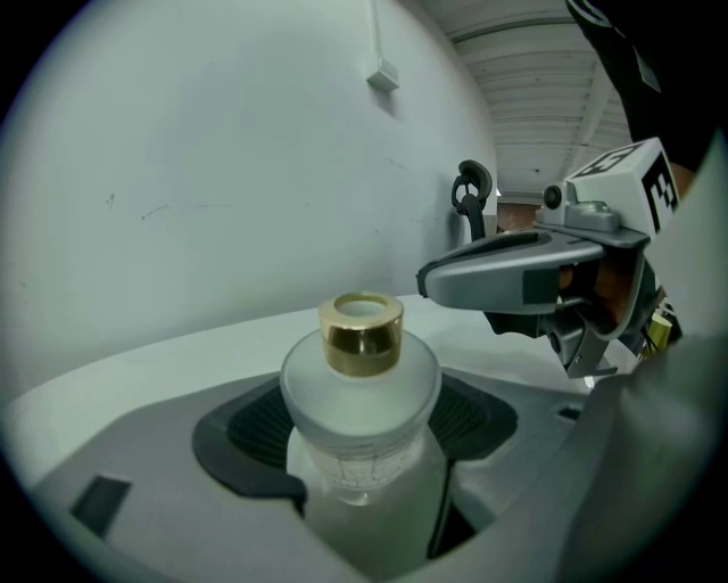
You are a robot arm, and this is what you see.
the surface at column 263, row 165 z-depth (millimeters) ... 216
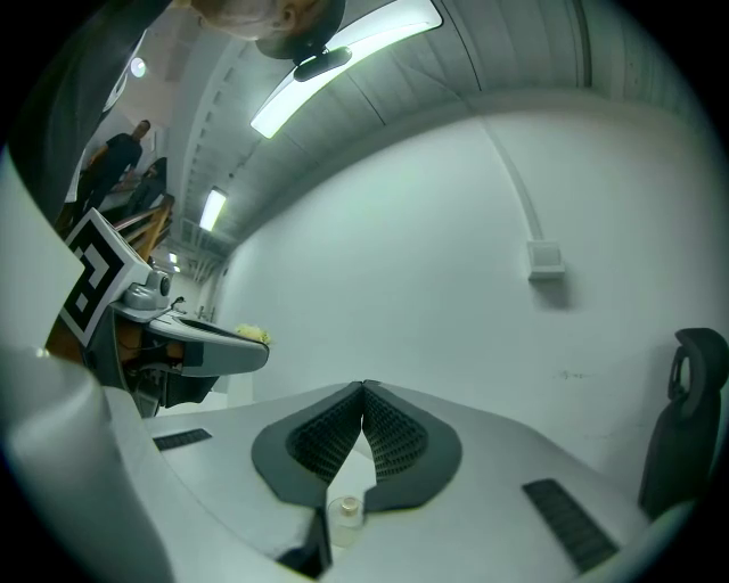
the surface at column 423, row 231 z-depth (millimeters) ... 544
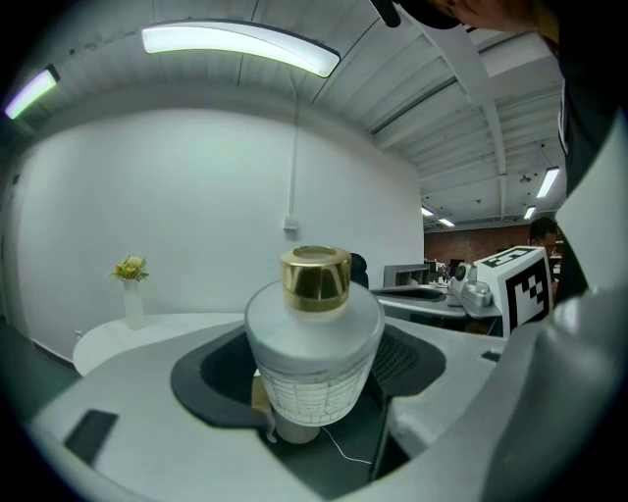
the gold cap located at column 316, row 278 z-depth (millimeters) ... 57
